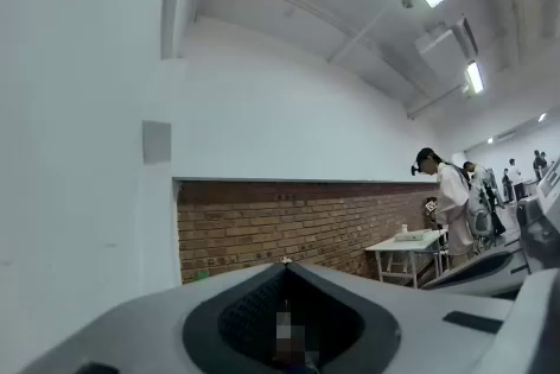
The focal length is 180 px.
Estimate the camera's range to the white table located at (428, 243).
~1.278 m
